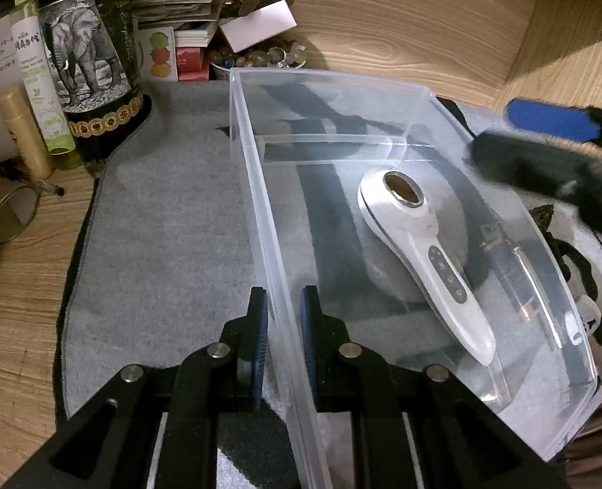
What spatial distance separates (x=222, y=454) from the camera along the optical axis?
0.361ft

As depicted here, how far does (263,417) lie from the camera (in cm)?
12.5

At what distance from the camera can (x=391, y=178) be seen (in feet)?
0.59

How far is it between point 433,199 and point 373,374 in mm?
202

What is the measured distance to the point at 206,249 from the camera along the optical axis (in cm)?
17.3

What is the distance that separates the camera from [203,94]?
22.3 centimetres

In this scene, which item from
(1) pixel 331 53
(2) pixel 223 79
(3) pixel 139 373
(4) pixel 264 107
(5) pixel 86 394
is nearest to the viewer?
(3) pixel 139 373

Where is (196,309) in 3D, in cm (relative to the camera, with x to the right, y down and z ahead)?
(-5.9, 3.8, 15.2)

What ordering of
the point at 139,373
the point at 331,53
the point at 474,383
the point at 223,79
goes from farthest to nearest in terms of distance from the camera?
the point at 331,53 → the point at 223,79 → the point at 474,383 → the point at 139,373

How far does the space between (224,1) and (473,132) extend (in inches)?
14.62

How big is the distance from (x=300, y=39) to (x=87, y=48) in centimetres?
27.8

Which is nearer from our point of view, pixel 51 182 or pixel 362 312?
pixel 362 312

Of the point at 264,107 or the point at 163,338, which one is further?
the point at 264,107

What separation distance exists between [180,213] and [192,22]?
0.614 ft

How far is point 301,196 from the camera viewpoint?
20.7 cm

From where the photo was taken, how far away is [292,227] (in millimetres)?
190

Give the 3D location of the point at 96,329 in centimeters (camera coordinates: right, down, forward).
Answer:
(-12.0, 5.3, 13.1)

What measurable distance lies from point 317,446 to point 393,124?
238 mm

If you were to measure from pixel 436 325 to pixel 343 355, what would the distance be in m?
0.12

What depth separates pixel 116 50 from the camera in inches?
4.92

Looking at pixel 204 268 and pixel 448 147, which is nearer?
pixel 204 268

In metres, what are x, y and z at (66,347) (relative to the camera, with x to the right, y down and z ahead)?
(-0.139, 0.066, 0.120)

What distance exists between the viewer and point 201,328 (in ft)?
0.48
